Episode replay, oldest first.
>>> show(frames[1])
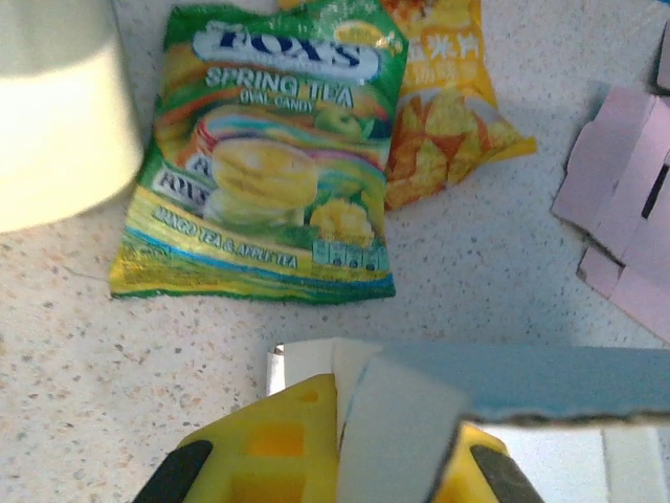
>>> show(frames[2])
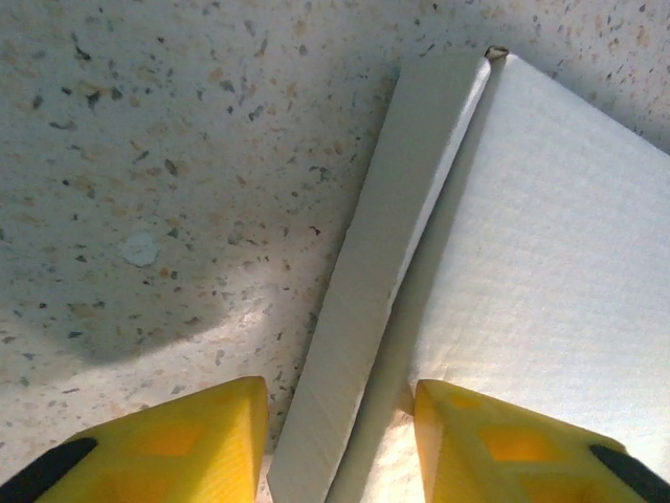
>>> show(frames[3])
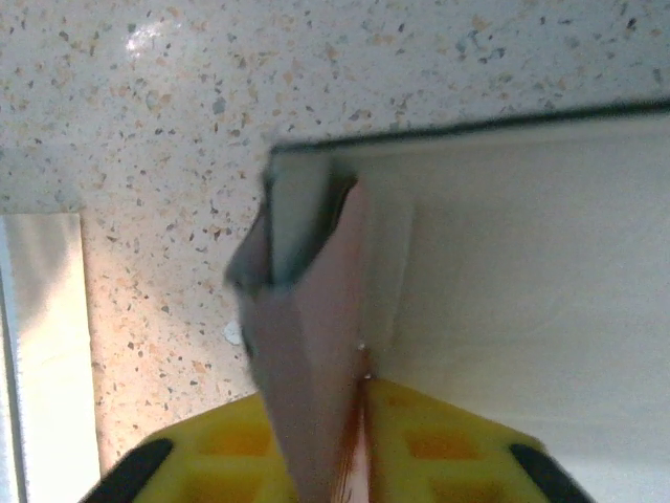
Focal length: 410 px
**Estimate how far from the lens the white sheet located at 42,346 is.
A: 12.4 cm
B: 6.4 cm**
A

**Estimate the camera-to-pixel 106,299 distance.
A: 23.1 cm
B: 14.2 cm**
B

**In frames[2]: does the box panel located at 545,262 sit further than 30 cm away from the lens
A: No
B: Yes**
A

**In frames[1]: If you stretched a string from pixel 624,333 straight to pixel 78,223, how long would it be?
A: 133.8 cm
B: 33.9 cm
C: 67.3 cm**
B

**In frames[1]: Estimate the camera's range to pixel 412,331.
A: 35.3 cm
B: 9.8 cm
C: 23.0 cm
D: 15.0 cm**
C

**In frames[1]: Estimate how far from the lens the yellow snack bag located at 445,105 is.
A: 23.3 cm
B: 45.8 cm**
A

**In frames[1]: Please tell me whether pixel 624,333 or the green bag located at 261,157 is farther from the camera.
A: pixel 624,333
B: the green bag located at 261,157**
A

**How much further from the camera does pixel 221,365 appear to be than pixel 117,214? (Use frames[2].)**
2.5 cm

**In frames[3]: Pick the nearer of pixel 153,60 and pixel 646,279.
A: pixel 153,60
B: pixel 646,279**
B

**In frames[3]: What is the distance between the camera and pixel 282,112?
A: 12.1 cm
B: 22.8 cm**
A

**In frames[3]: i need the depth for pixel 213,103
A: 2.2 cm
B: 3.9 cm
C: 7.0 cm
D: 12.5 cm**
D

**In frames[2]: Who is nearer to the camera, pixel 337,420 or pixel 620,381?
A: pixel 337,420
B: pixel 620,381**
A

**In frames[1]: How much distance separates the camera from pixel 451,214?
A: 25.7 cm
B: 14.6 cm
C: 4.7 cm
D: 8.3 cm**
A

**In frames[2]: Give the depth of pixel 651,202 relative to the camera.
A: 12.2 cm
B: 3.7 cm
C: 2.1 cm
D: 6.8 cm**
A

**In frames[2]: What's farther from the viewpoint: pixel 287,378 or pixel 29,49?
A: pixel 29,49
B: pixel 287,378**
B

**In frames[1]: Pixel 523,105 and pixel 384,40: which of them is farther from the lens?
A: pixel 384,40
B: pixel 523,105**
B

